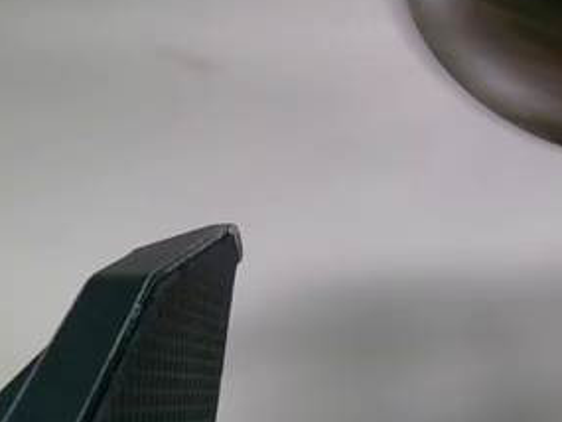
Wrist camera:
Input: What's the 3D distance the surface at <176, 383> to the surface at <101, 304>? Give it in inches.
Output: 0.5
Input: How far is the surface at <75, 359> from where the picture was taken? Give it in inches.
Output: 2.7
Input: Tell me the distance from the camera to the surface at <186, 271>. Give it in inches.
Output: 3.3
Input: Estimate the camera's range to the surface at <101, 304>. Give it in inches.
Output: 2.9
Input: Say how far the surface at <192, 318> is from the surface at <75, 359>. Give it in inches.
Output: 0.7
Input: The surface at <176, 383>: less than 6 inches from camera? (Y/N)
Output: Y
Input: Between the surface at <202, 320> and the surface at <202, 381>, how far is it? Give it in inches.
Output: 0.3
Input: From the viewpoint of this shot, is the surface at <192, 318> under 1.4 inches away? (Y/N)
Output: N
